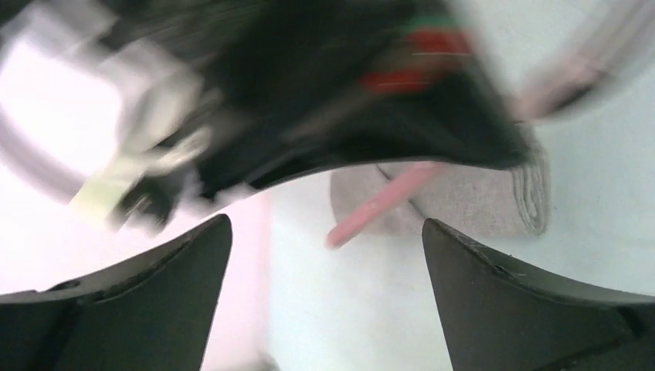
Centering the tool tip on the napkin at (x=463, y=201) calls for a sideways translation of 11.6 cm right.
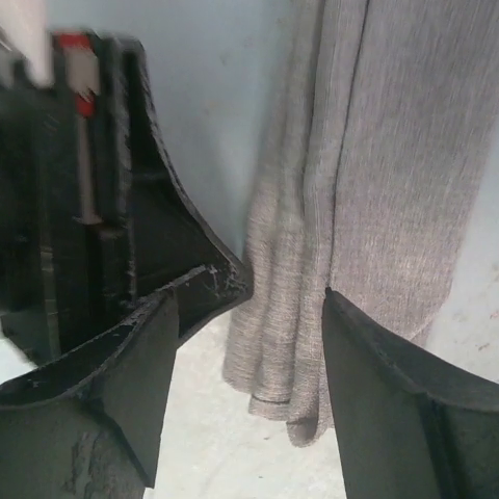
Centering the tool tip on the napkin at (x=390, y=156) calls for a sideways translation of 5.8 cm right.
